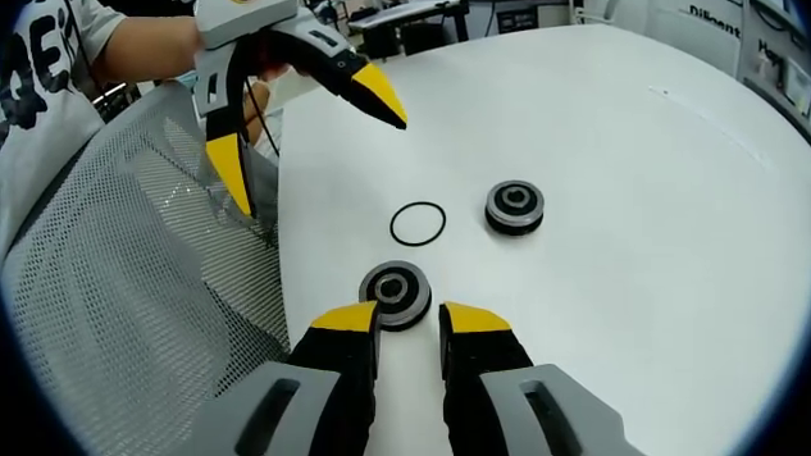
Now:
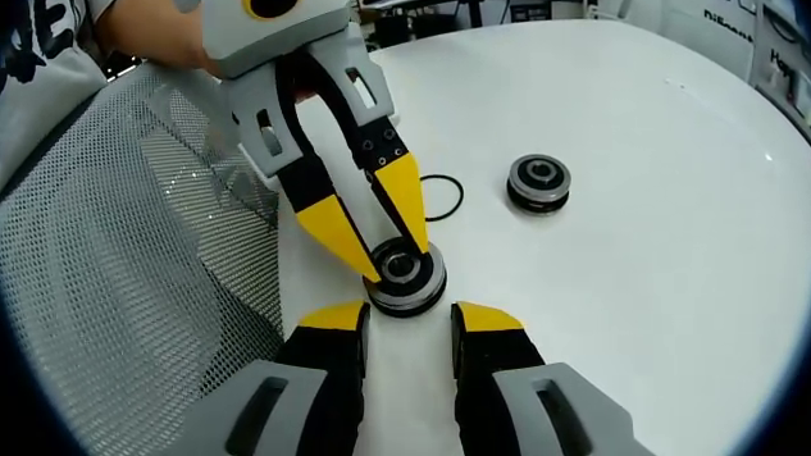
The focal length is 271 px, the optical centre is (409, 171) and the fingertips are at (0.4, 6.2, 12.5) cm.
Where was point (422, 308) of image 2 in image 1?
[410, 324]
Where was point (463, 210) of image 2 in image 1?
[445, 235]
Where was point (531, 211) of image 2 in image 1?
[508, 235]
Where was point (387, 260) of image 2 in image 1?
[379, 283]
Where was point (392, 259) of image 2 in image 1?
[383, 282]
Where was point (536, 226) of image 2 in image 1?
[514, 247]
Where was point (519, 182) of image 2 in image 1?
[496, 209]
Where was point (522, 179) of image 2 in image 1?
[498, 207]
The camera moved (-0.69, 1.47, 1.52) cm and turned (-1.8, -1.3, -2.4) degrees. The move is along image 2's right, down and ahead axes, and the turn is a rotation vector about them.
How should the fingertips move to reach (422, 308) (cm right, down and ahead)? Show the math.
Match in image 1: (410, 324)
Lens distortion: too large to triangulate
Depth by eye ≈ 12.0 cm
Right of the camera ≈ 0.6 cm
Down from the camera ≈ 6.7 cm
Offset = (right, down, depth) − fingertips = (0.6, 6.7, 12.0) − (0.4, 6.2, 12.5) = (0.2, 0.5, -0.5) cm
Between the fingers? yes
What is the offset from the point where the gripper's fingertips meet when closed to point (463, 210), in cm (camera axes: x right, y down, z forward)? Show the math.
Match in image 1: (445, 235)
Lens distortion: small
Without the rotation = (445, 235) rotated by (1.8, 1.3, 2.4) degrees = (448, 228)
Disparity in y = 228 − 210 = 18 px
Pixels from centre = 228 − 171 = 57 px
Depth = (focal length × move down − pixels from centre × move ahead) ÷ disparity = (271 × 1.47 − 57 × 1.52) ÷ 18 = (398.37 − 86.64) ÷ 18 = 311.73 ÷ 18 = 17.3 cm
Right of the camera = (x − centre x) × depth ÷ focal length = (463 − 409) × 17.3 ÷ 271 = 3.4 cm
Down from the camera = (y − centre y) × depth ÷ focal length = (210 − 171) × 17.3 ÷ 271 = 2.5 cm
Offset = (right, down, depth) − fingertips = (3.4, 2.5, 17.3) − (0.4, 6.2, 12.5) = (3.0, -3.7, 4.8) cm
Between the fingers? no
